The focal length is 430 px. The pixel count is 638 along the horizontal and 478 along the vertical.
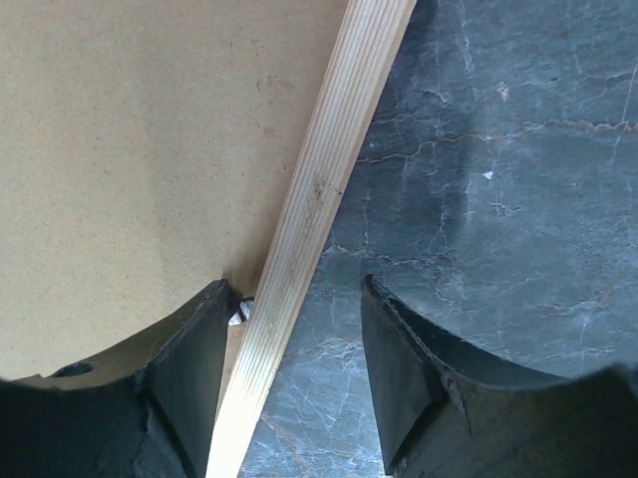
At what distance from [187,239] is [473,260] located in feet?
0.32

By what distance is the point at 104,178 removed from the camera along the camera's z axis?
14.2 centimetres

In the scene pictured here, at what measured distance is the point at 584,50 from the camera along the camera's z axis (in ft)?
0.39

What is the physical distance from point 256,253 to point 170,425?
0.08 m

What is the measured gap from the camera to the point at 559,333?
5.98 inches

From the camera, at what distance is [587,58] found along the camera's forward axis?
119 millimetres

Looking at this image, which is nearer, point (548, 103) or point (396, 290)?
point (548, 103)

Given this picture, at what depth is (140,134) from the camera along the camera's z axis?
0.444 ft

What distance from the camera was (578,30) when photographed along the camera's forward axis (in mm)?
117

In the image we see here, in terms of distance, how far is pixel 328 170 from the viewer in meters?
0.12

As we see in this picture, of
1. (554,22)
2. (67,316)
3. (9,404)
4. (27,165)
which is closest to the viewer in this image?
(9,404)

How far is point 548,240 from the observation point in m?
0.14

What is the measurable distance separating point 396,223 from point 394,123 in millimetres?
32

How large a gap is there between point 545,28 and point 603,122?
3.2 centimetres

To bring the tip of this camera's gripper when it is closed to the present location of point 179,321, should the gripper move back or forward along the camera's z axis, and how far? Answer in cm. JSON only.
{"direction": "back", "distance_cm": 4.8}

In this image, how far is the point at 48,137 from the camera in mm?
140

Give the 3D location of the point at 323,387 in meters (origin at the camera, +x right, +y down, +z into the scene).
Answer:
(0.002, 0.061, 0.175)

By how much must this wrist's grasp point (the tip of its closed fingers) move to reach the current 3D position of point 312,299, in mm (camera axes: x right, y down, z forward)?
(6, 5, 10)

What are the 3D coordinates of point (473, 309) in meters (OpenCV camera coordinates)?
(0.054, 0.025, 0.153)

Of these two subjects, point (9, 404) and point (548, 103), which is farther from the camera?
point (548, 103)

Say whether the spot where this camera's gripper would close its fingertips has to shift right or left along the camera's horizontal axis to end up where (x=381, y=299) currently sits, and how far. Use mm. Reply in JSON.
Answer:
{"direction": "right", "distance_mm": 26}

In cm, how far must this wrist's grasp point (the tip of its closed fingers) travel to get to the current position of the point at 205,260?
3.3

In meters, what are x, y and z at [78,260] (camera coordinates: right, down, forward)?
(-0.090, 0.008, 0.156)

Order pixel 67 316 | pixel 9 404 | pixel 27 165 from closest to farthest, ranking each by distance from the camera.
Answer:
pixel 9 404 → pixel 27 165 → pixel 67 316

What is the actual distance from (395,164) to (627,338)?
99 mm

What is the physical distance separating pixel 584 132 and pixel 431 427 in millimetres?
101

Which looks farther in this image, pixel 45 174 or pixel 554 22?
pixel 45 174
